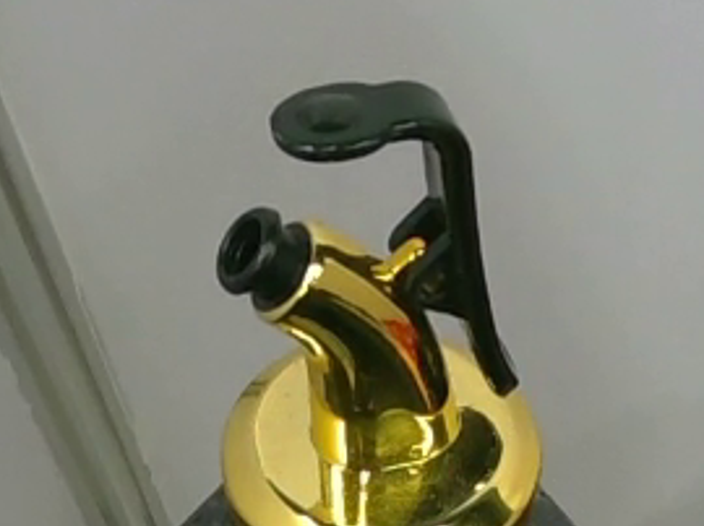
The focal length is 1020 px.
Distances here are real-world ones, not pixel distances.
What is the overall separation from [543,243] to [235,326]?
0.153m

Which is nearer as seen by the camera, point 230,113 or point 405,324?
point 405,324

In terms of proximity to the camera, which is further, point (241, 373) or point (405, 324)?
point (241, 373)

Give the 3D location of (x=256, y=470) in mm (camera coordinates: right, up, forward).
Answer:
(-11, -23, 114)

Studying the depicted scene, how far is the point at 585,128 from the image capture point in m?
0.372

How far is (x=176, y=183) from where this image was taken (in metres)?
0.427

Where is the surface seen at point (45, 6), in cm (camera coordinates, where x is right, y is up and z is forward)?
(-11.1, 9.3, 38.3)

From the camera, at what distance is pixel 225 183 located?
0.422 metres

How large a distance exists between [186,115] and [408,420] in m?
0.313

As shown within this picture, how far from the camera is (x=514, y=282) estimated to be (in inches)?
16.79

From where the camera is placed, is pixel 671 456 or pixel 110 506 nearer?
pixel 671 456

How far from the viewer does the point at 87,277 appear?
47.6 cm

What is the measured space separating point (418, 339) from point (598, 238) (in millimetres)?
315

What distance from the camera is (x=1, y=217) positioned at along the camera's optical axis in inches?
16.88

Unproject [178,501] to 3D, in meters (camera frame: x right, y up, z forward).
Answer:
(-0.101, -0.140, 0.588)

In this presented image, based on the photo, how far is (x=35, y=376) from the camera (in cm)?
48.9

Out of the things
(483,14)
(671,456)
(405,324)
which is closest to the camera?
(405,324)

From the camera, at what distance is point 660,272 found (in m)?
0.406

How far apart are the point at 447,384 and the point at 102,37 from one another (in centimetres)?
31.3

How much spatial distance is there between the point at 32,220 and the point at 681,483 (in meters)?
0.327

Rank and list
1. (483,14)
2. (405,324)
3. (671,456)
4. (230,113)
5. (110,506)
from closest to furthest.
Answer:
(405,324) < (483,14) < (230,113) < (671,456) < (110,506)

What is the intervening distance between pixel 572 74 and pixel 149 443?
0.319 meters

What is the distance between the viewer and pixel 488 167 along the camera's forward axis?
39.0cm
